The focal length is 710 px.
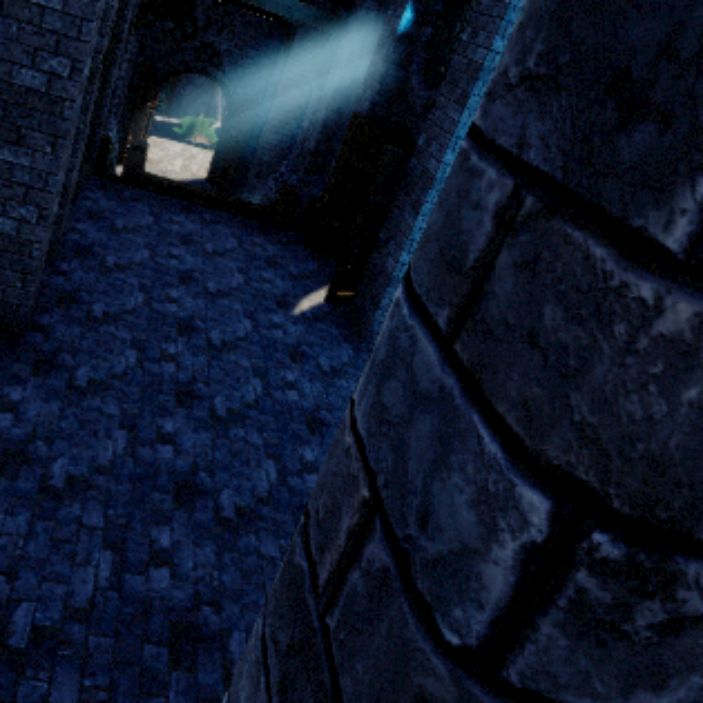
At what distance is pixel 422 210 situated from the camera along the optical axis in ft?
31.5

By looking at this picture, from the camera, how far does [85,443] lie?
6.42 meters

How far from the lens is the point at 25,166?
21.0 feet

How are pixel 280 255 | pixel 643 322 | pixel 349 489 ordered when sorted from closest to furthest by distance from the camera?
pixel 643 322, pixel 349 489, pixel 280 255

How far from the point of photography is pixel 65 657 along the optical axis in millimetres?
4685

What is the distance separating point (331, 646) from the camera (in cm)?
91

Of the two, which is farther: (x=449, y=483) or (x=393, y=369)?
(x=393, y=369)

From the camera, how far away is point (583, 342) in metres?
0.60

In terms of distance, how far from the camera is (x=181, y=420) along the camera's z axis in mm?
7279

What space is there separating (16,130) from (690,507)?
22.7ft

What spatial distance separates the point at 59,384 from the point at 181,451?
4.72 ft

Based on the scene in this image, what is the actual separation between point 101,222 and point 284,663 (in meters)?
10.8

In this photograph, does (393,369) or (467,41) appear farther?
(467,41)

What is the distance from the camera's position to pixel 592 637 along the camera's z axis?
0.67 metres

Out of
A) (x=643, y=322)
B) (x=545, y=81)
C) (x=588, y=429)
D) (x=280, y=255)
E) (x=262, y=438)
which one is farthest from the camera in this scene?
(x=280, y=255)

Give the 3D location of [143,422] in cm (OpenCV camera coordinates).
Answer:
(-208, 68, 700)

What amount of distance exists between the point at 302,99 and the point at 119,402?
1628 centimetres

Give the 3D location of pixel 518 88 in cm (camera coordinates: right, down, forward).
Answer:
(18, -28, 76)

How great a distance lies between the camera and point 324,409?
28.1 ft

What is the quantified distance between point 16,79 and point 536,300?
6.68m

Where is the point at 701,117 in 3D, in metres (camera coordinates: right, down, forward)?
(0.25, -0.17, 0.53)

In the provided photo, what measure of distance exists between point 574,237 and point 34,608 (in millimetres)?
5190

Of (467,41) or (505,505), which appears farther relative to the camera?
(467,41)
